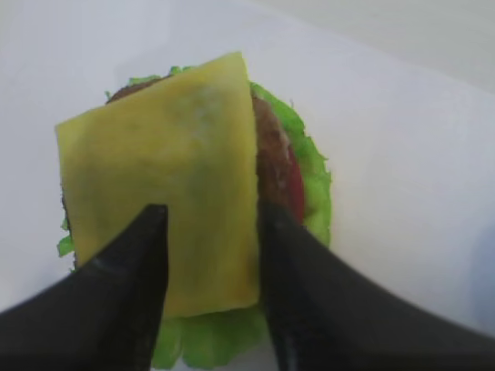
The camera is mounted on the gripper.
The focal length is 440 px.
Operator: Determine, in the wrist camera frame, whether the TCP must shift up or down to point straight at the hamburger.
Robot: In the picture, up.
Operator: How far forward is the hamburger, measured from the fingertips along where the gripper points? Roughly is fine.
Robot: About 4 cm.
